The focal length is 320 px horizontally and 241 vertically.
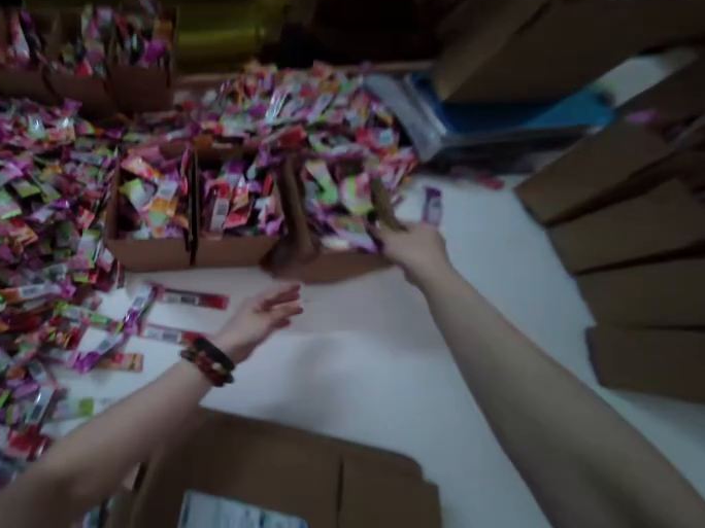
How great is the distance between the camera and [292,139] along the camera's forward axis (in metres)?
0.594

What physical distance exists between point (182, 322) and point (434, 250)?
0.353m

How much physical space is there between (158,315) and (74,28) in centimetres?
70.8

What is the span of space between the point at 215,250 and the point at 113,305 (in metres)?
0.210

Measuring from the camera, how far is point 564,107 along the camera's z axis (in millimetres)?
816

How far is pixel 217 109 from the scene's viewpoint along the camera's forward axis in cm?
65.4

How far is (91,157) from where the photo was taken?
0.437 m

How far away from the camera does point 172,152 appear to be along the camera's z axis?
398mm

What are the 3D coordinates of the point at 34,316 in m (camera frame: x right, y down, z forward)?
(-0.454, 0.126, 0.359)

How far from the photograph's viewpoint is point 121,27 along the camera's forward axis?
40.9 cm

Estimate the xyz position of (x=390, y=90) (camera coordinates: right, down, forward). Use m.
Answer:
(0.077, -0.456, 0.736)

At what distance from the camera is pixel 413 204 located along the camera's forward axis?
73.0 cm

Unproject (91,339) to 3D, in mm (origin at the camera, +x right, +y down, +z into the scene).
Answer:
(-370, 172, 406)

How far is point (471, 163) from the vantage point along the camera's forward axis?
2.632 ft

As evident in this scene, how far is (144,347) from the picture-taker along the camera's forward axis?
1.432 ft
